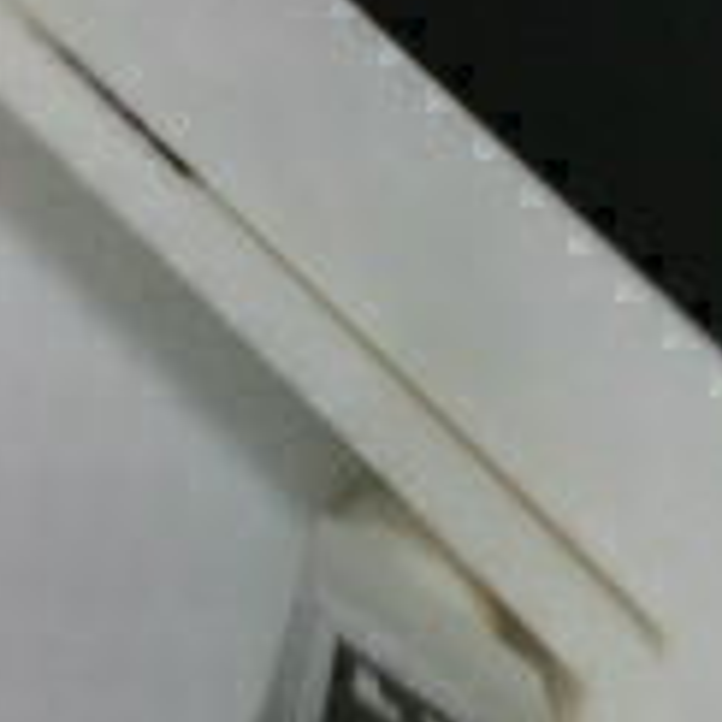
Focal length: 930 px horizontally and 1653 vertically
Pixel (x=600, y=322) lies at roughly 4.6 inches from the camera.
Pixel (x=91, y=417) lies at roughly 5.9 inches from the camera.
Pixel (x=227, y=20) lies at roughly 4.7 inches from the camera.
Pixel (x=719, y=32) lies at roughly 5.6 inches from the camera.
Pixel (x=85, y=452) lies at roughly 5.9 inches from the camera.
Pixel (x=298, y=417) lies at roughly 5.8 inches from the camera.
